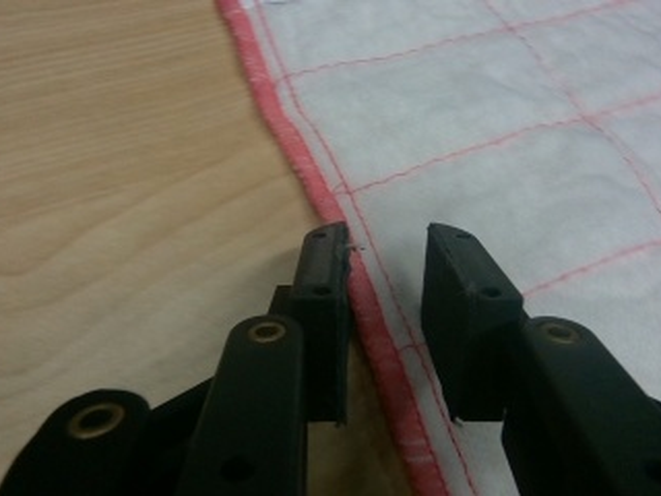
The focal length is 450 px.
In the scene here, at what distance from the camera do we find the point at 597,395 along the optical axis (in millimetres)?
55

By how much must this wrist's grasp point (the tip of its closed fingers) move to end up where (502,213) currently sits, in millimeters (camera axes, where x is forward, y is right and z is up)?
(13, 36, 17)

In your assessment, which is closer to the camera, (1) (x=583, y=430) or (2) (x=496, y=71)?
(1) (x=583, y=430)

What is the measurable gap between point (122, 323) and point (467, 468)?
8.5cm

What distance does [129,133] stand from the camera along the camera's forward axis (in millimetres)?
134

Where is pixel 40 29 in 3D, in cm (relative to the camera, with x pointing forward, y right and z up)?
(15.4, -9.8, 7.4)

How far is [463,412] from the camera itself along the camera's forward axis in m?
0.075

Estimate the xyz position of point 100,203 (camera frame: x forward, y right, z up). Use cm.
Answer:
(12.3, -6.2, 1.2)

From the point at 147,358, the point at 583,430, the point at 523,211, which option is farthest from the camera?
the point at 523,211

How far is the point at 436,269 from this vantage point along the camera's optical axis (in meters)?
0.086

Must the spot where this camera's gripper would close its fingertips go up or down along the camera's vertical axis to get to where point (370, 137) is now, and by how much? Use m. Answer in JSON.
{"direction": "up", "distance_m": 0.041}

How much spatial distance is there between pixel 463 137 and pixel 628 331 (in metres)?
0.071

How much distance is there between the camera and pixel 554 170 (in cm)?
13.4

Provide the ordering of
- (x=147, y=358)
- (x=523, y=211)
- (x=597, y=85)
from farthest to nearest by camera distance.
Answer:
1. (x=597, y=85)
2. (x=523, y=211)
3. (x=147, y=358)

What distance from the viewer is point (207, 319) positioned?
0.109m

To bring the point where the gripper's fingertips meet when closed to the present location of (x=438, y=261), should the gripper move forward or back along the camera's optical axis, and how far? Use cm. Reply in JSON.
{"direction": "back", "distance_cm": 2.8}

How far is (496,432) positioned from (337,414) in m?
0.037

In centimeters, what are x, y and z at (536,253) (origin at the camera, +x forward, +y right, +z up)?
(12.0, 5.6, -0.1)

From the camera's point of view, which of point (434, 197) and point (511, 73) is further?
point (511, 73)

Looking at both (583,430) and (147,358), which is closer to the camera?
(583,430)

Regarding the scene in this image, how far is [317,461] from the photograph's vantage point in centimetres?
9.5

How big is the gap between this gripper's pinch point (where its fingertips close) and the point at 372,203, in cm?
2.4

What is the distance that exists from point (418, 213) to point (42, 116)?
0.378 feet

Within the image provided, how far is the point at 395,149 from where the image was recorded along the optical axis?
13.5 cm

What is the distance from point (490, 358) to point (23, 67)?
163 mm

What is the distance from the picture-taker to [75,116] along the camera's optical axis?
13.7 cm

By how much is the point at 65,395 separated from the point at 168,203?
0.172ft
